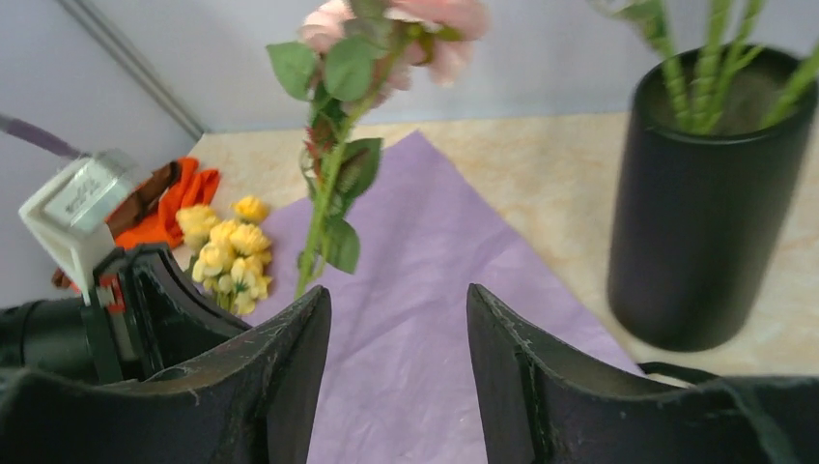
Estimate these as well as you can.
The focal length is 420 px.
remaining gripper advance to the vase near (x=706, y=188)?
~6.0cm
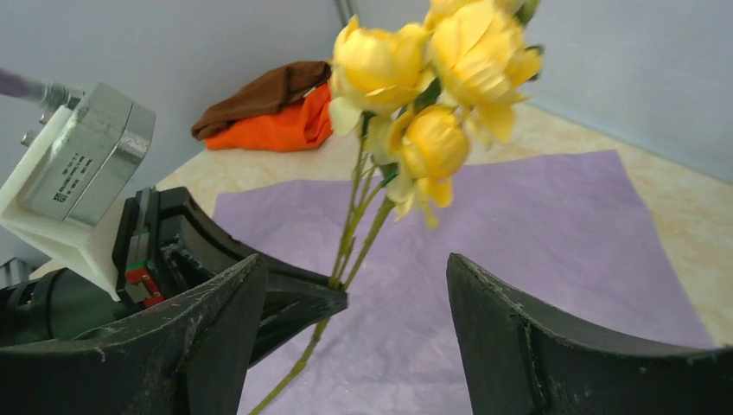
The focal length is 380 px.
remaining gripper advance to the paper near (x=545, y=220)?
~18.1cm
